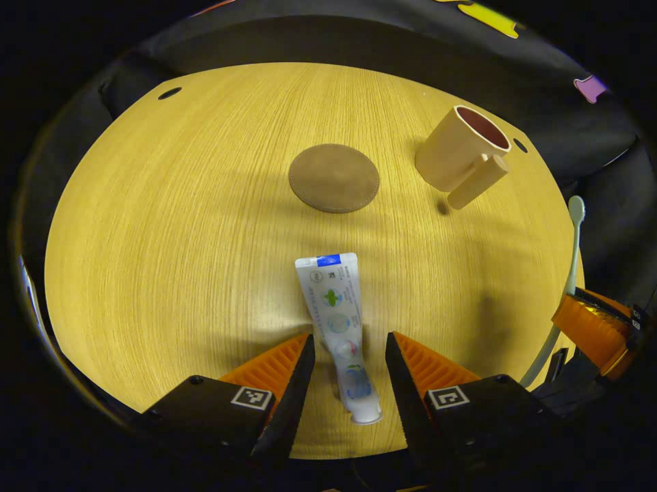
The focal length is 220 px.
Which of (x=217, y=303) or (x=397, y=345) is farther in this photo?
(x=217, y=303)

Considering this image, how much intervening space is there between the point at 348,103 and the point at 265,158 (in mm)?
155

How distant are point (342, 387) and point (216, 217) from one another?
0.611 feet

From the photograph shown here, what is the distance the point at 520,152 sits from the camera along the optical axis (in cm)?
29.7

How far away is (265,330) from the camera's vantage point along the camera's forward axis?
0.514 ft

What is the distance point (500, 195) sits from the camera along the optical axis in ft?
0.76

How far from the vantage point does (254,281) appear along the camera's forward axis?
166 millimetres

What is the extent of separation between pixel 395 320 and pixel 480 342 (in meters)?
0.11

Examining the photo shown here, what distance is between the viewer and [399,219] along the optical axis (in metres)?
0.20

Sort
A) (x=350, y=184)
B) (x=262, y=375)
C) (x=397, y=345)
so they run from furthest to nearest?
(x=350, y=184) → (x=397, y=345) → (x=262, y=375)

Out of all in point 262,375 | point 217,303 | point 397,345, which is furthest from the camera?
point 217,303

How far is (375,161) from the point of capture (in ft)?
0.71

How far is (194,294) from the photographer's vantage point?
0.16 metres

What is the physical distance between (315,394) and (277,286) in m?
0.11

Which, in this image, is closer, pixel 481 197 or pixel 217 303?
pixel 217 303

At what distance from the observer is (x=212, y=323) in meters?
0.15

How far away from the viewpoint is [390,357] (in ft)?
0.41

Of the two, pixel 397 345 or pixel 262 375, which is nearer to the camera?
pixel 262 375

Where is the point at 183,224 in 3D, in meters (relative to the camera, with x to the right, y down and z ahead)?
(-0.136, -0.023, 0.171)

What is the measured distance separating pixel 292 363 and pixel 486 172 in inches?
8.29

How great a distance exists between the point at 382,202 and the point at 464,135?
4.38 inches

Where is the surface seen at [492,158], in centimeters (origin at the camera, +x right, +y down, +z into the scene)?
(12.8, -8.2, 12.5)

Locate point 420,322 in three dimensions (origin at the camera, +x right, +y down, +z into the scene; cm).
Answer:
(8.0, 7.7, 17.0)
